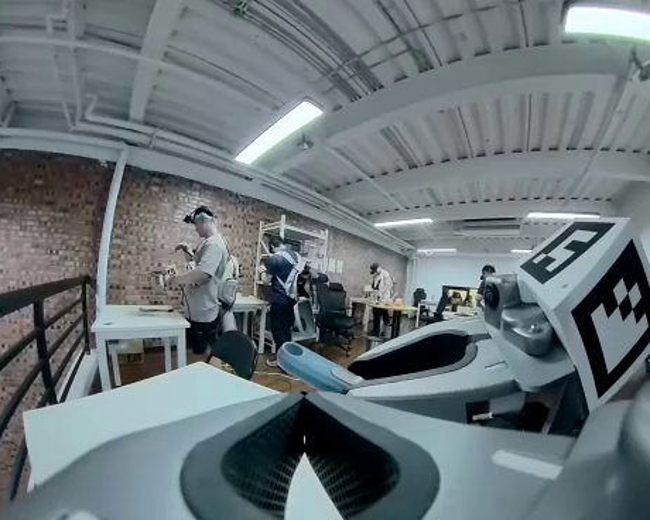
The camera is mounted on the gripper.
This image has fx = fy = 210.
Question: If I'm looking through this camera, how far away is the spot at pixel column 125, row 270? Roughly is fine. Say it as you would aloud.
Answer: six feet

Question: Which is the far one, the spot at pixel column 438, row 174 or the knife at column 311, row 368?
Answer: the spot at pixel column 438, row 174

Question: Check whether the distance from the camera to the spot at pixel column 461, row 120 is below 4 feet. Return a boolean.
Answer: false

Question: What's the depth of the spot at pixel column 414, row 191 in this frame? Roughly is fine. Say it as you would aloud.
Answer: thirteen feet

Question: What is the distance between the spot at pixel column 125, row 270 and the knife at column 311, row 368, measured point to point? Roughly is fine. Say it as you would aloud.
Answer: nine feet

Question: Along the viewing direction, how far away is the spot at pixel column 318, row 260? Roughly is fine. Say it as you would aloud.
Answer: twelve feet

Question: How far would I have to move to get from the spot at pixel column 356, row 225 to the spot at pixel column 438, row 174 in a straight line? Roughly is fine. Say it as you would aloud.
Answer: eight feet

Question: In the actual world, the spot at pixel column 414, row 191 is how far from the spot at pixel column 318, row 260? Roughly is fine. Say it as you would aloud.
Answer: seven feet

